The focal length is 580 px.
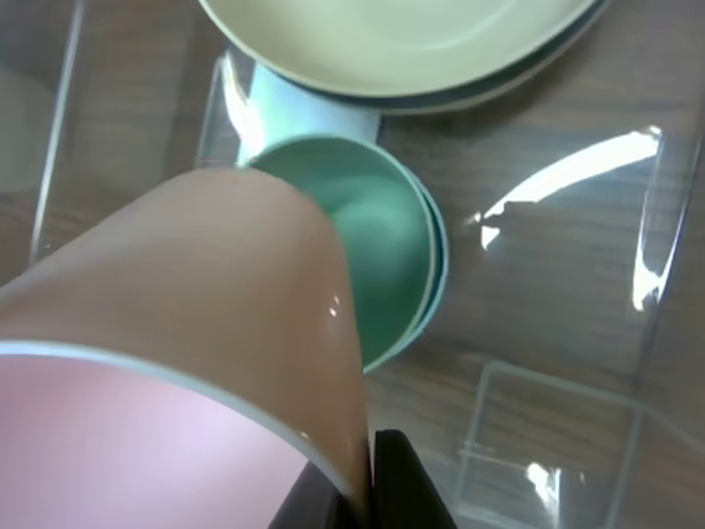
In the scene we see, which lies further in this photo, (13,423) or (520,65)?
(520,65)

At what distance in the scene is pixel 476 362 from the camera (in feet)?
0.909

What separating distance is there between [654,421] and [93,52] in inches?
13.90

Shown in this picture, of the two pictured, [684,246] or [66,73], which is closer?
[684,246]

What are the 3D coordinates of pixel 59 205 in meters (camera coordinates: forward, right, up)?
(0.343, -0.174, 0.035)

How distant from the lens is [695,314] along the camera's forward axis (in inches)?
9.85

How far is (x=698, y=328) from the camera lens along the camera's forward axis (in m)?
0.250

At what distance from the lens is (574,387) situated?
265 mm

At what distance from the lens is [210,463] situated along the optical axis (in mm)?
130

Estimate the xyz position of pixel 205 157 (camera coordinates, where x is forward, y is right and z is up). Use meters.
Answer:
(0.312, -0.079, 0.058)

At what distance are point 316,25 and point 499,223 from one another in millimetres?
121

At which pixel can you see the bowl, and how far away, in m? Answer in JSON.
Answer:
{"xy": [399, 6], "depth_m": 0.248}

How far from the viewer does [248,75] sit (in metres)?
0.304

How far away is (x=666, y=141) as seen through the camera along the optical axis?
0.251 m

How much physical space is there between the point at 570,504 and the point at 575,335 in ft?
0.258

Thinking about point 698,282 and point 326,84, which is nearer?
point 326,84

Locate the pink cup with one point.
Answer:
(132,415)

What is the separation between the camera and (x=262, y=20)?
0.727ft

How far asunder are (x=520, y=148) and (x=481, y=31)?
0.189 ft

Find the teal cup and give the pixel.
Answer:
(390, 246)
